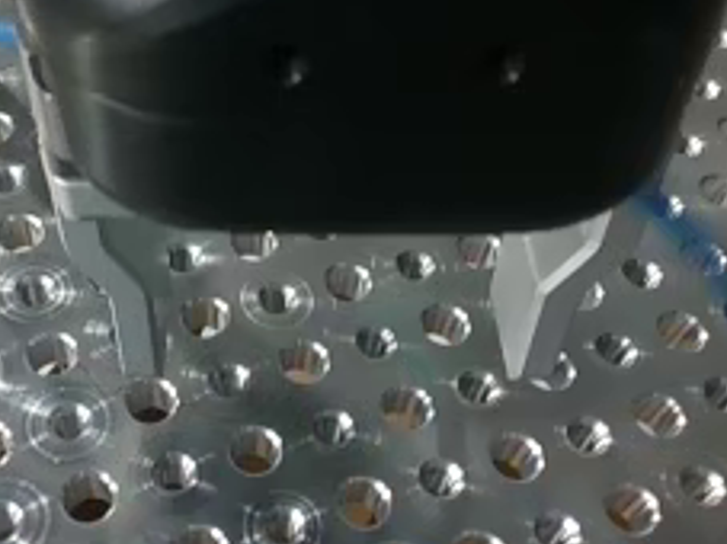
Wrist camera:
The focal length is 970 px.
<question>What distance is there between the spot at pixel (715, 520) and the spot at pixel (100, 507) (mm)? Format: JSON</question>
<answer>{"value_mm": 102}</answer>
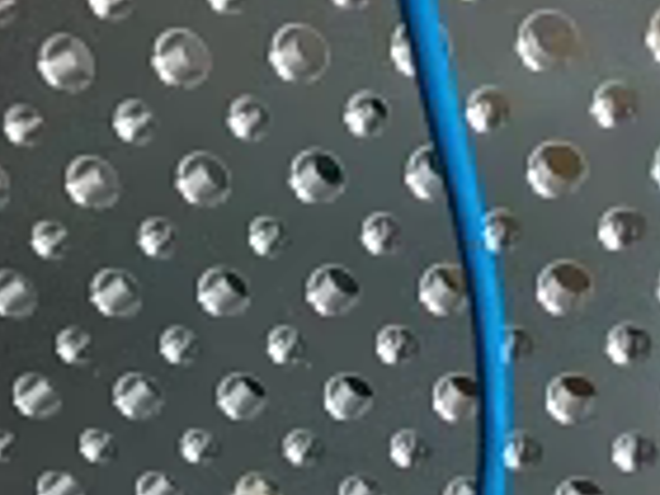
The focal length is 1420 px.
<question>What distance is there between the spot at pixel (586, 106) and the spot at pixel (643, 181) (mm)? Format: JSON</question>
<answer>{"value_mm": 15}</answer>
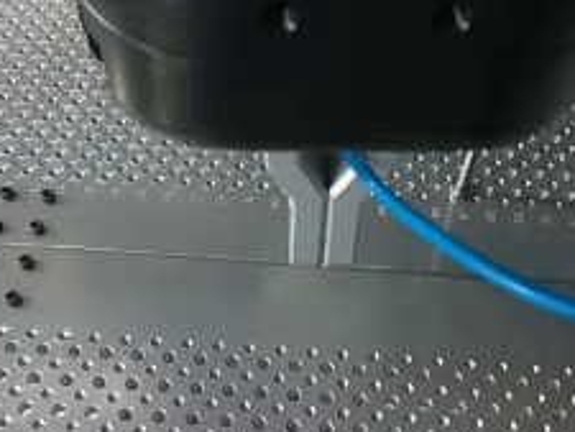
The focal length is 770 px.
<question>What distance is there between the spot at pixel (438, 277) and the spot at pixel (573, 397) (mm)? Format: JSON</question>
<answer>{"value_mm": 113}</answer>
